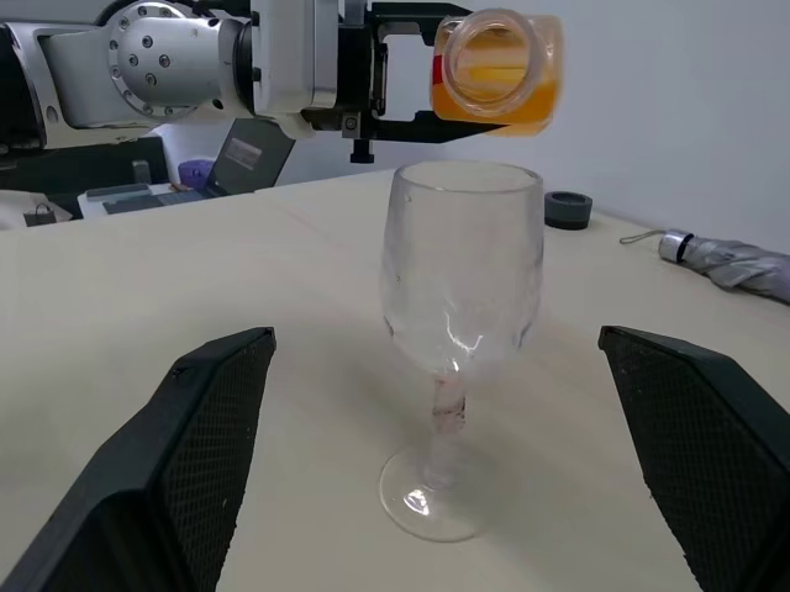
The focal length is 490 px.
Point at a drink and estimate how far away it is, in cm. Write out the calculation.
Location: (500, 106)
Edges: (434, 63), (561, 80)
Size in pixels = sqrt((561 - 434)^2 + (80 - 63)^2) = 128 px
Real size: about 5.9 cm
Depth = focal length * real size / size in pixels = 490 * 5.9 / 128 = 22.6 cm
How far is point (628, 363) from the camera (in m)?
0.094
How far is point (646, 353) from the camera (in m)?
0.088
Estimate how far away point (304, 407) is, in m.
0.328
